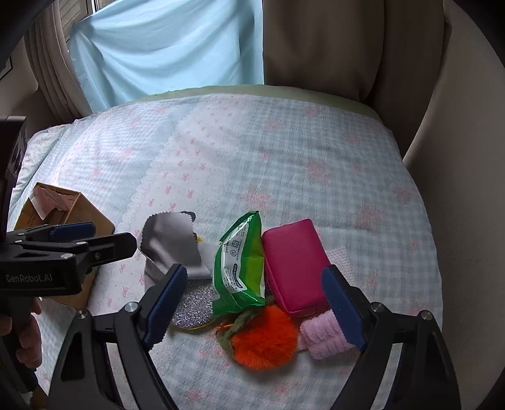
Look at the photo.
From where the picture was taken, the orange-green pompom is about 14.0cm away.
To grasp the green wipes pack, the gripper must open about 4.9cm.
The green wipes pack lies at roughly 17.3cm from the camera.
